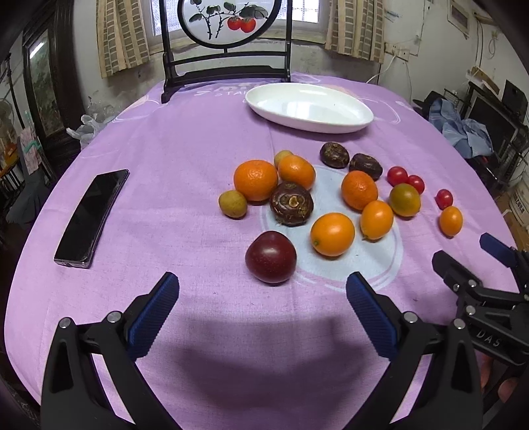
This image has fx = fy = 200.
<question>Would you say the white oval plate @ (302, 106) is farther from the viewer than the dark red round fruit @ (270, 257), or closer to the viewer?</question>
<answer>Farther</answer>
<question>Moving the black phone horizontally to reach the cherry tomato @ (397, 175): right or left?</question>
<answer>Right</answer>
<question>The dark red round fruit @ (270, 257) stays where it is. Does the black phone need to be moved left or right to reach it?</question>
<answer>Right</answer>
